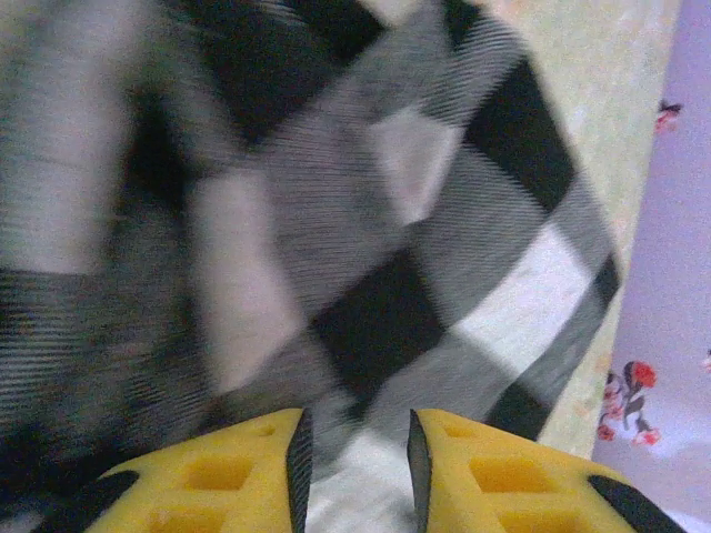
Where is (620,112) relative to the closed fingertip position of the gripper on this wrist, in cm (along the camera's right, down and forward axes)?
(20.2, -14.7, 23.6)

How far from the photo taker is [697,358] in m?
0.467

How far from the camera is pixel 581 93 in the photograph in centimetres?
27.5

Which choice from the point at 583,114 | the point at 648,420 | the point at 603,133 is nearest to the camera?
the point at 583,114

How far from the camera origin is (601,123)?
1.011 ft

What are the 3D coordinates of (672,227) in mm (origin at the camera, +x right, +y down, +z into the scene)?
(341, -42, 465)

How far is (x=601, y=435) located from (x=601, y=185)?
0.370 m

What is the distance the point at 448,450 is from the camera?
2.79 inches

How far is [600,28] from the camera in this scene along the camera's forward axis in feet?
0.903

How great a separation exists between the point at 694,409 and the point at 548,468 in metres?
0.550

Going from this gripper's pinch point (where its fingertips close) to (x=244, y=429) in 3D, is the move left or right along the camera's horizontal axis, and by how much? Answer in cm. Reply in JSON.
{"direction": "left", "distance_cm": 2.1}

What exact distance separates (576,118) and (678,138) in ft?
0.877

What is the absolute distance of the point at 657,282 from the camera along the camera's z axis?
48.2 cm

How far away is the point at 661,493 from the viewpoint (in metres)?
0.509

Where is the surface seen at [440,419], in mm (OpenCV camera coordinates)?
(16, 29, 83)

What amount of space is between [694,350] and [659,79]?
11.30 inches

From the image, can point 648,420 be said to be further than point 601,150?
Yes

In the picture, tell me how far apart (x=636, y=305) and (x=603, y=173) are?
0.801ft

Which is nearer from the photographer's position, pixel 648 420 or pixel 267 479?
pixel 267 479

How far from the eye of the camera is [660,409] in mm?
498

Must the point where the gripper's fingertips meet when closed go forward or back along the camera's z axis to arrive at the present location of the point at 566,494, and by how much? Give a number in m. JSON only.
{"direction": "back", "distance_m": 0.037}

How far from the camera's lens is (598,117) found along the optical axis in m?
0.302

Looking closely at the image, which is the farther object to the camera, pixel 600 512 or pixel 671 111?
pixel 671 111

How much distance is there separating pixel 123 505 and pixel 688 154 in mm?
562

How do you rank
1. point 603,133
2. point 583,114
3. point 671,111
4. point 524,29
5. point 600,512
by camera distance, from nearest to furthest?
1. point 600,512
2. point 524,29
3. point 583,114
4. point 603,133
5. point 671,111

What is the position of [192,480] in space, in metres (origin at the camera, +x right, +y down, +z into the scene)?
(-0.025, 0.033, 0.066)

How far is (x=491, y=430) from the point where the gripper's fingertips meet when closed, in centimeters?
2.9
